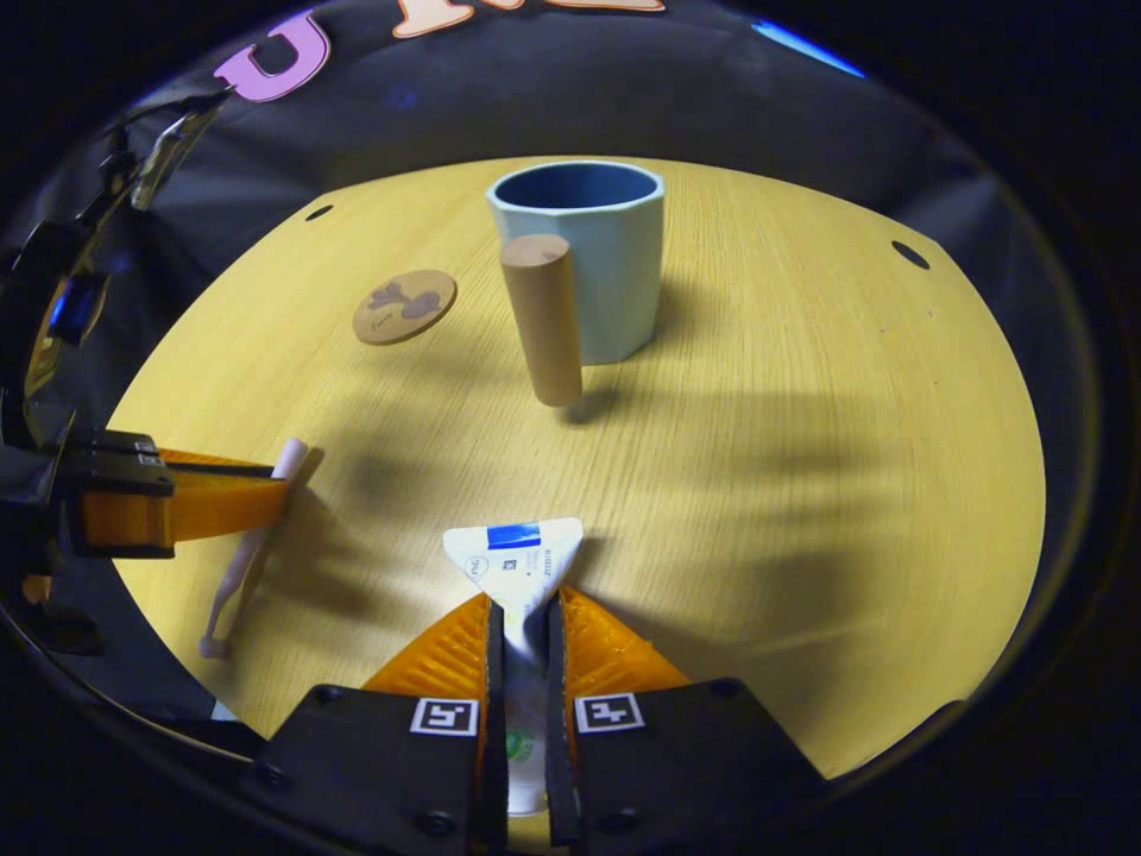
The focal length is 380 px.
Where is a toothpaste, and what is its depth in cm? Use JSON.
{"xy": [514, 560], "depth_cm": 12.4}
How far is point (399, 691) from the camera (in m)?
0.07
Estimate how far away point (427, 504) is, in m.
0.18
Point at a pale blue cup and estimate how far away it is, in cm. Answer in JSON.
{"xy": [582, 200], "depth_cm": 16.5}
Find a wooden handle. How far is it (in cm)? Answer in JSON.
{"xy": [535, 257], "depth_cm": 10.4}
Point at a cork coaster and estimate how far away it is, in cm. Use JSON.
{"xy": [403, 307], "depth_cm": 25.7}
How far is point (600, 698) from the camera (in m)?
0.06
